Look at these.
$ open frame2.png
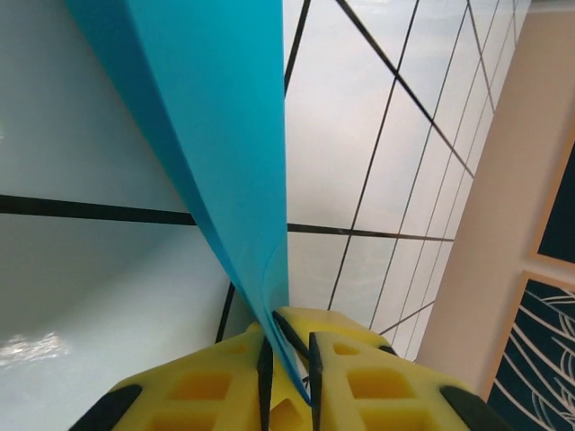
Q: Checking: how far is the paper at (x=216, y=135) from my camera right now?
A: 0.107 meters from the camera.
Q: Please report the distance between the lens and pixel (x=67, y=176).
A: 0.084 meters, roughly.
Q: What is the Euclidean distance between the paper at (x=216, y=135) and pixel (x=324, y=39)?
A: My estimate is 0.075 meters.
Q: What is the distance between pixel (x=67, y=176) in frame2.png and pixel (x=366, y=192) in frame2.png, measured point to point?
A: About 0.175 meters.
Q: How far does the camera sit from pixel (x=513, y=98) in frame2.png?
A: I'd estimate 0.573 meters.
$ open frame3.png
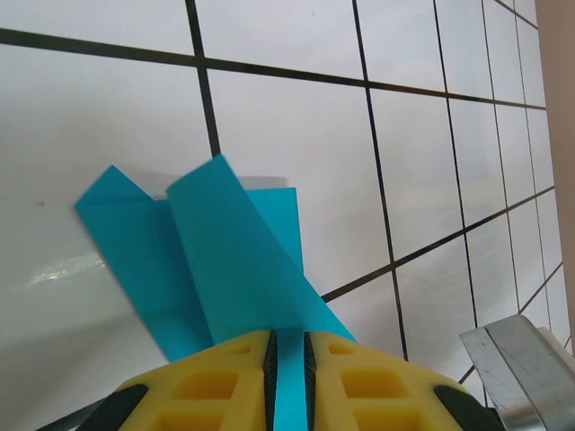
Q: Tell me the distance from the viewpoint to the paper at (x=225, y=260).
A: About 0.080 meters from the camera.
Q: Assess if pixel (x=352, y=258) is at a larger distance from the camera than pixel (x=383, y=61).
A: No.
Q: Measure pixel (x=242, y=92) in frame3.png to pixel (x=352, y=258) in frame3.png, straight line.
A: 0.093 meters
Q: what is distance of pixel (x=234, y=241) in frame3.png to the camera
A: Roughly 0.080 meters.
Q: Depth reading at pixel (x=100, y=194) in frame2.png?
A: Depth: 0.091 meters.
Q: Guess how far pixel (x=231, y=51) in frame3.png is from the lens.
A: 0.133 meters or so.
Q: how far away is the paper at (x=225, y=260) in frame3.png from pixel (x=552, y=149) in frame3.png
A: Around 0.546 meters, point to point.
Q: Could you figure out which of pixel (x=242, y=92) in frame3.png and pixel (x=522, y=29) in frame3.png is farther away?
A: Pixel (x=522, y=29) in frame3.png.
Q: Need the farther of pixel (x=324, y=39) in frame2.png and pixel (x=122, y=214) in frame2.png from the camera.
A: Pixel (x=324, y=39) in frame2.png, I'd say.
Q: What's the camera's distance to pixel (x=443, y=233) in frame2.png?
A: 0.466 meters or so.
